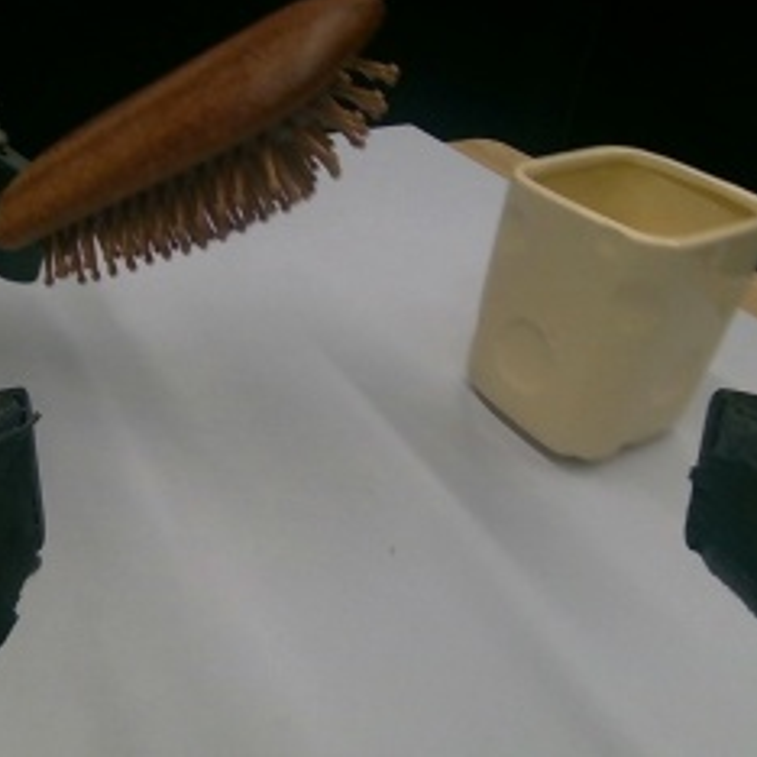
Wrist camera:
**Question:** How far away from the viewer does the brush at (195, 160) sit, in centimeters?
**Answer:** Roughly 21.0 centimeters.

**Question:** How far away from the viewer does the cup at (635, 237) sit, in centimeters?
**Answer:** Roughly 24.1 centimeters.

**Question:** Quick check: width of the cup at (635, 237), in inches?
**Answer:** 3.9 inches or so.

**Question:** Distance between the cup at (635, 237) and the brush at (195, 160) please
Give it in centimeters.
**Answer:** Just about 15.0 centimeters.

